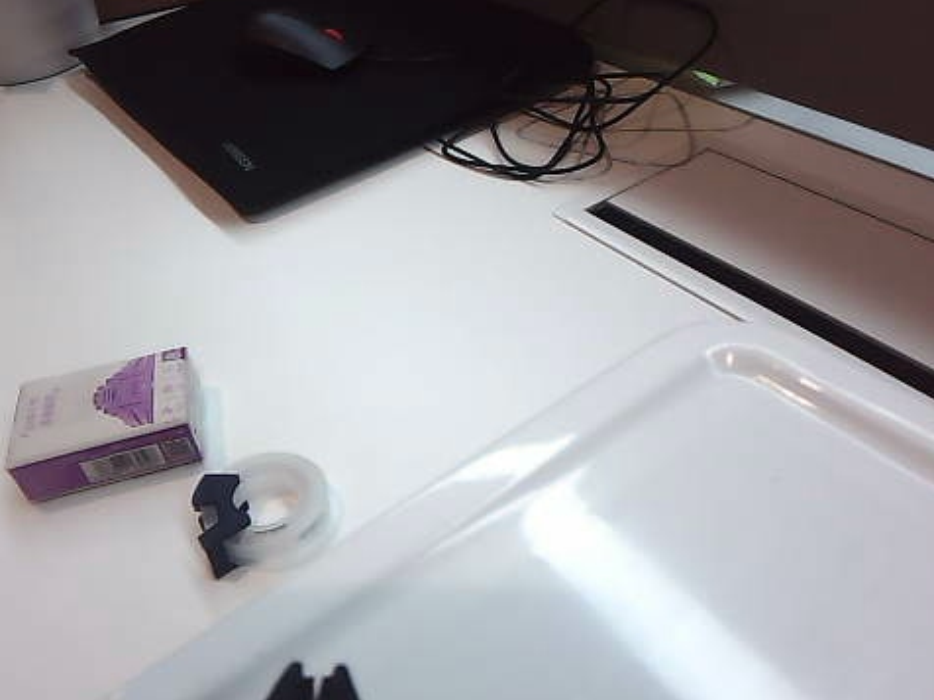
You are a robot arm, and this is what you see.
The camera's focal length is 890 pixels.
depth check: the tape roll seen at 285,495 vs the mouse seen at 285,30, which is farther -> the mouse
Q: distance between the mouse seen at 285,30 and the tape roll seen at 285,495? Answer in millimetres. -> 417 mm
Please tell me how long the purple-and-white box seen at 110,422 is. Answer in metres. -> 0.077 m
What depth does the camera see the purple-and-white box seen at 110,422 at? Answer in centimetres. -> 36.6 cm
